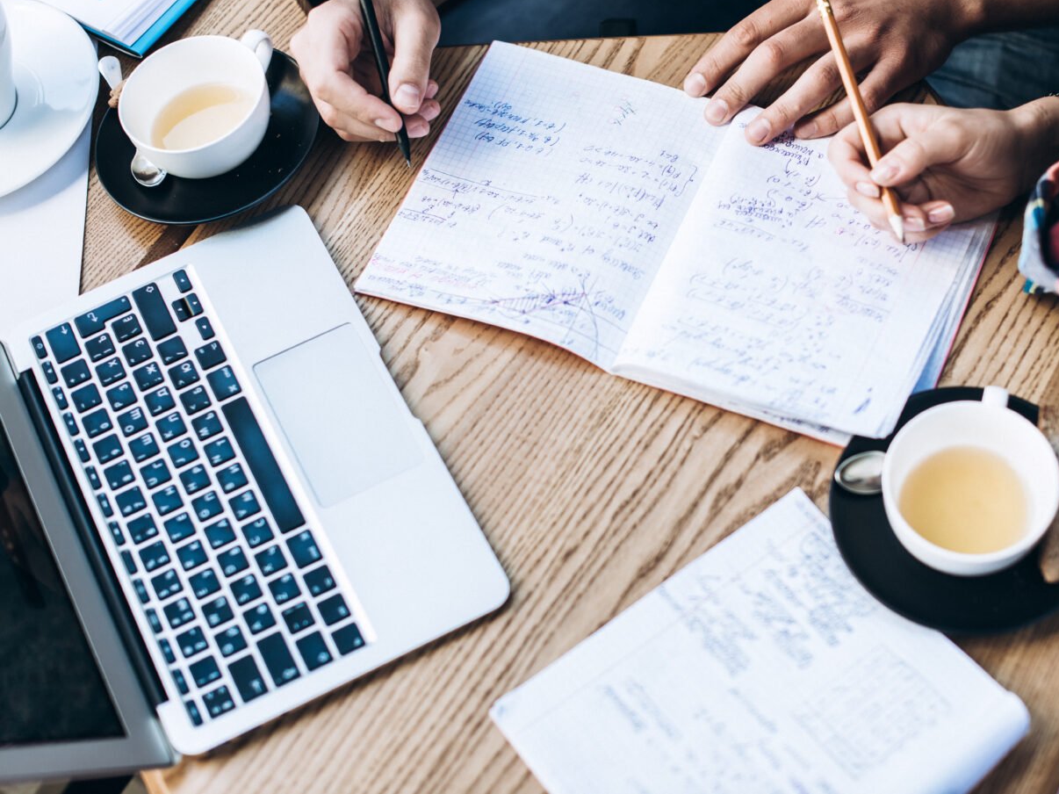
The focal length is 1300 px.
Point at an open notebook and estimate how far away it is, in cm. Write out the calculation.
Location: (669, 250)
Edges: (421, 169), (947, 341)
Span in pixels = √((947 - 421)² + (341 - 169)²) = 553 px
Physical span ≈ 35.6 cm
Distance = focal length × physical span / span in pixels = 1300 × 35.6 / 553 = 83.7 cm
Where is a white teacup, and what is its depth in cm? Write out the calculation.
Location: (974, 435)
Edges: (925, 412), (1029, 549)
Span in pixels = √((1029 - 925)² + (549 - 412)²) = 172 px
Physical span ≈ 9.5 cm
Distance = focal length × physical span / span in pixels = 1300 × 9.5 / 172 = 71.8 cm
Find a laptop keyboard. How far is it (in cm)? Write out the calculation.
Location: (195, 498)
Edges: (104, 305), (278, 684)
Span in pixels = √((278 - 104)² + (684 - 305)²) = 417 px
Physical span ≈ 25.0 cm
Distance = focal length × physical span / span in pixels = 1300 × 25.0 / 417 = 77.9 cm
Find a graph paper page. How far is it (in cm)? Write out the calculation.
Location: (795, 296)
Edges: (655, 280), (959, 316)
Span in pixels = √((959 - 655)² + (316 - 280)²) = 306 px
Physical span ≈ 19.1 cm
Distance = focal length × physical span / span in pixels = 1300 × 19.1 / 306 = 81.1 cm
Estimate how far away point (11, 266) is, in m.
0.88
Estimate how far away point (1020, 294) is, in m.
0.81
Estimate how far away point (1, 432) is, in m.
0.79
